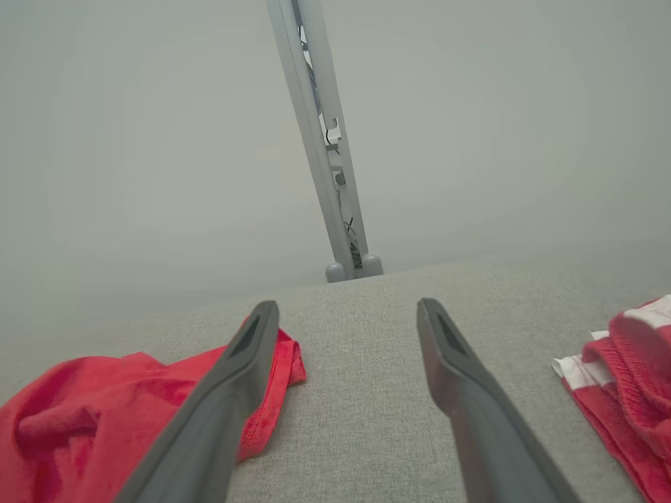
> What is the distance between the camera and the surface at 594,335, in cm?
about 24.2 cm
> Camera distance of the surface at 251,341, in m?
about 0.087 m
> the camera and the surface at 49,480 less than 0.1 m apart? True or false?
false
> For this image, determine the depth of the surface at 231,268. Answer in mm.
about 719 mm
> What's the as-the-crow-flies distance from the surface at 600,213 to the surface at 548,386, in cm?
about 58.1 cm
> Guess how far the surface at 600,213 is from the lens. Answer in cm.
about 64.2 cm
